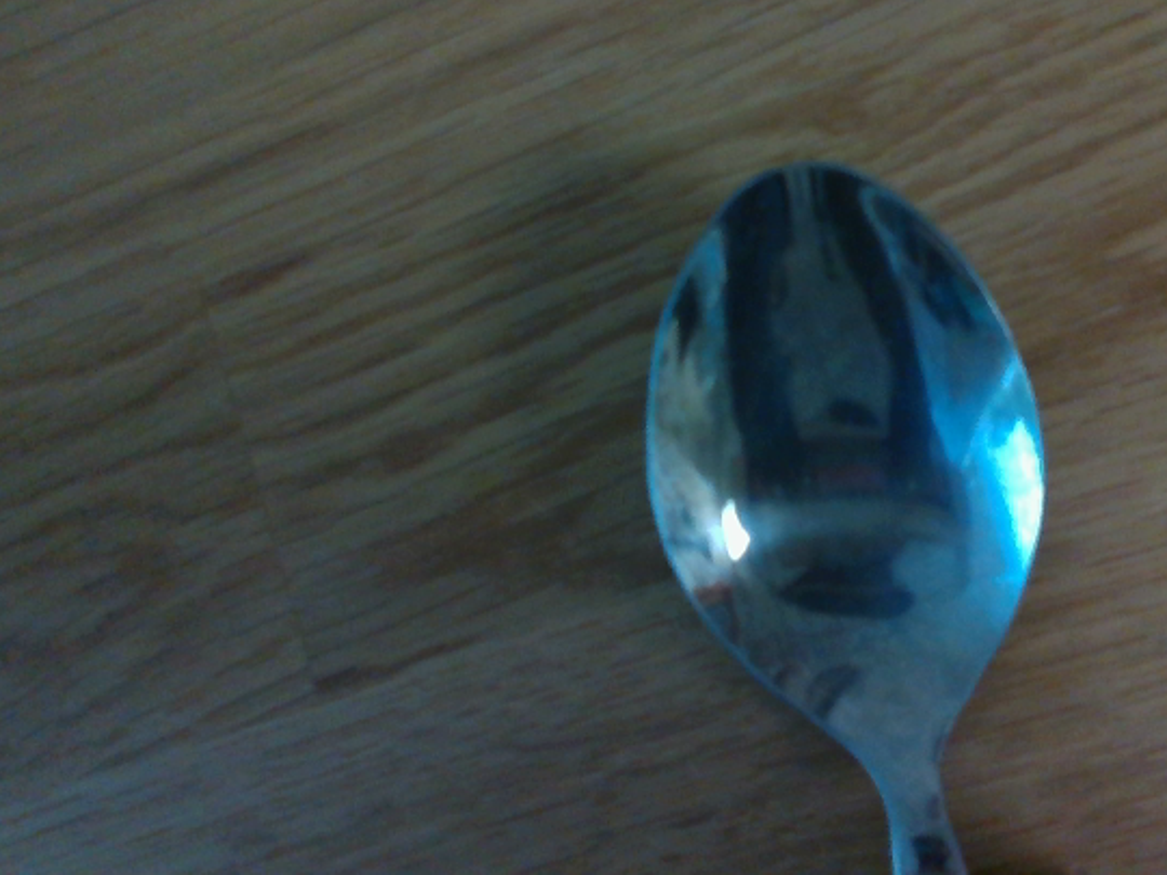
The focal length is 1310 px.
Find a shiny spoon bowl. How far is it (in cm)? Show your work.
Position in the image: (846, 459)
Edge pixels: (844, 169), (844, 746)
Size in pixels = 746 - 169 = 577 px
Physical size: about 6.1 cm
Distance from the camera = focal length * physical size / size in pixels = 1310 * 6.1 / 577 = 13.8 cm
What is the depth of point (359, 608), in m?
0.151
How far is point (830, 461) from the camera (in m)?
0.132
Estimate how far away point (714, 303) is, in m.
0.132
